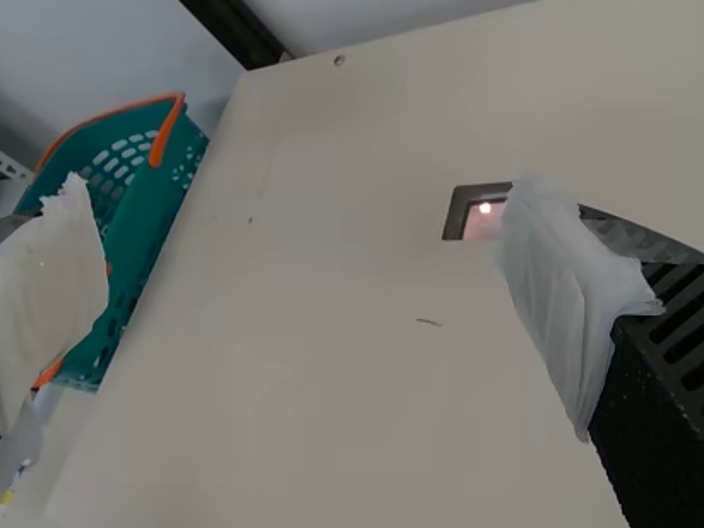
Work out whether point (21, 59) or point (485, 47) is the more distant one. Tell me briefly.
In this photo, of point (21, 59) and point (485, 47), the more distant one is point (21, 59).
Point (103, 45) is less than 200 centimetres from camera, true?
Yes.
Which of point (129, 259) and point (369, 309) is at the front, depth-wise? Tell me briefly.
From the camera's viewpoint, the closer of point (129, 259) and point (369, 309) is point (369, 309).
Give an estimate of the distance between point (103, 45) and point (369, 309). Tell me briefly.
From point (103, 45) to point (369, 309) it is 67.7 centimetres.
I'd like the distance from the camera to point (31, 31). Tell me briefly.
The estimated depth of point (31, 31) from the camera is 99.9 centimetres.
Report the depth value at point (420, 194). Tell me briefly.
Point (420, 194) sits 57.3 centimetres from the camera.
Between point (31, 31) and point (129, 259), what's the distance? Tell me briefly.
The real-world distance between point (31, 31) and point (129, 259) is approximately 50.5 centimetres.
